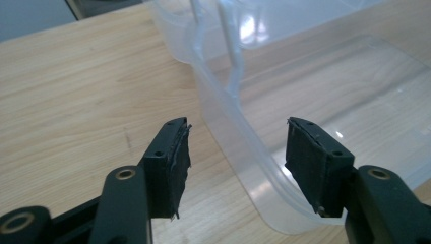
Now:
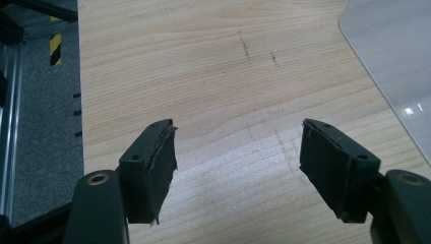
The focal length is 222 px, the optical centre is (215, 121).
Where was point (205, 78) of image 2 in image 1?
[94, 173]
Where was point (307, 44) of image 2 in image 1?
hidden
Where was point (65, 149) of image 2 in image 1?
out of view
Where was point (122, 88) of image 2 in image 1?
[17, 195]
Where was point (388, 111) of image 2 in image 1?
[234, 177]
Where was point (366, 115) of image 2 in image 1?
[218, 183]
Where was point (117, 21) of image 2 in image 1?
[20, 132]
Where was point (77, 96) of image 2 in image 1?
hidden
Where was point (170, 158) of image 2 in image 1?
on the gripper
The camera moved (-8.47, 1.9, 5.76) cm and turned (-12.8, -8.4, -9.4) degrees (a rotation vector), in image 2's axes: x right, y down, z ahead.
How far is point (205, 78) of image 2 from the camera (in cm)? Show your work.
In image 1: (94, 173)
Lens distortion: small
Corrected for the turn = (94, 173) rotated by (12.8, 8.4, 9.4) degrees = (133, 105)
Parallax in x = 133 - 205 = -72 px
Pixels from centre = 133 - 215 = -82 px
Depth = (focal length × move right - pixels from centre × move ahead) / parallax = (222 × (-8.47) - (-82) × 5.76) / (-72) = (-1880.34 - (-472.32)) / (-72) = -1408.02 / (-72) = 19.6 cm
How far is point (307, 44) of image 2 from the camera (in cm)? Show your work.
In image 1: hidden, so can't triangulate
Depth ≈ 19.4 cm
